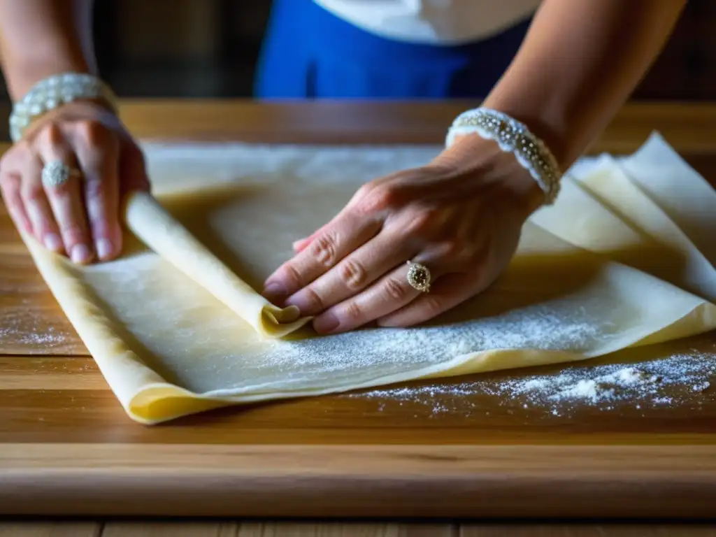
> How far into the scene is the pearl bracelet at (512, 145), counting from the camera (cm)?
67.7cm
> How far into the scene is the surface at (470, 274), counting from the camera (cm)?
65.2cm
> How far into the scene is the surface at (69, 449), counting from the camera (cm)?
54.8cm
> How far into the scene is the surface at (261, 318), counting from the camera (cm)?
61.9cm
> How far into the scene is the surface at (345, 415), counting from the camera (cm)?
57.5cm
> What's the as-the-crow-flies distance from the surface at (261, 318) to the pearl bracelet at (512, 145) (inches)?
6.7in
